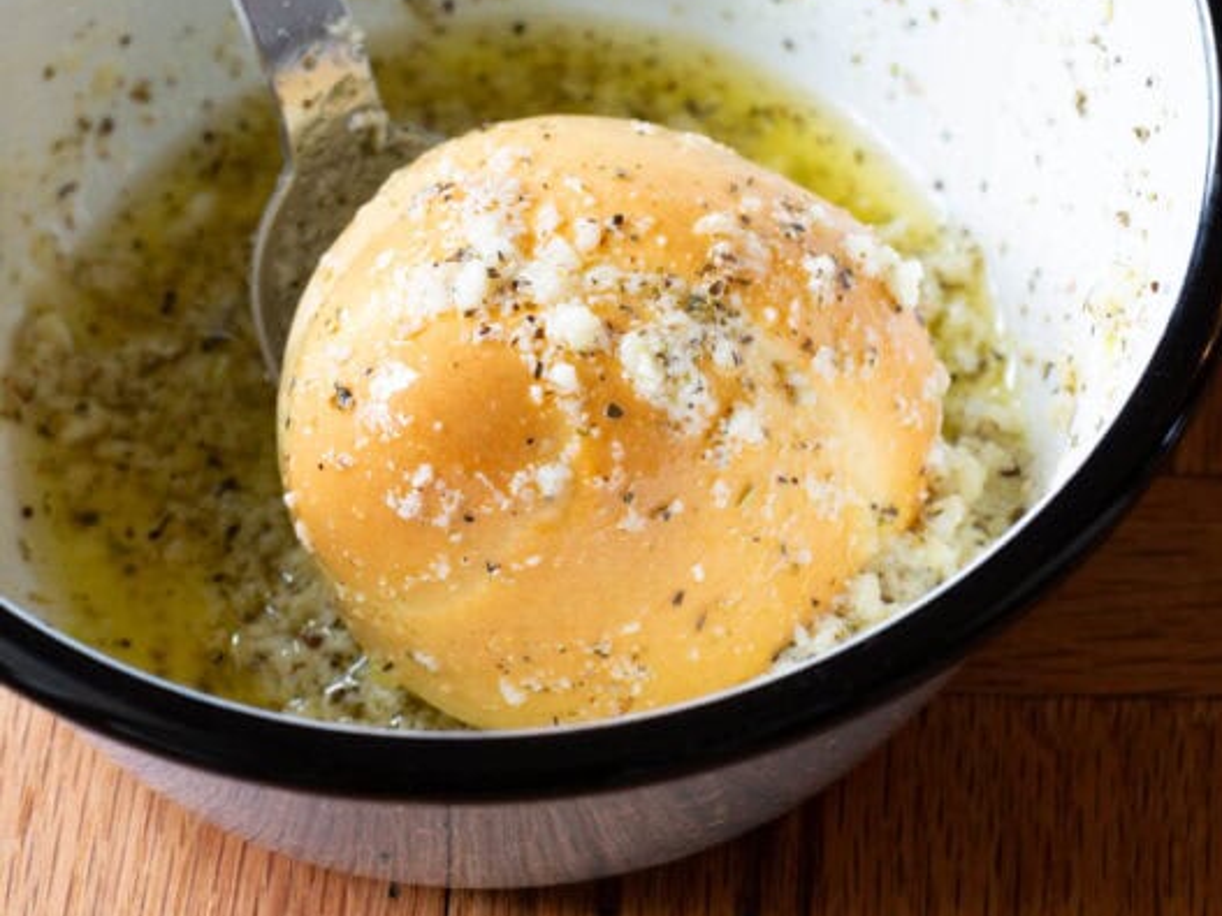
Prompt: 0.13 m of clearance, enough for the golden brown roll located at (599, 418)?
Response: Yes

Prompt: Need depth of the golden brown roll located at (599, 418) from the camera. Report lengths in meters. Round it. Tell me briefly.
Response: The golden brown roll located at (599, 418) is at a depth of 0.39 m.

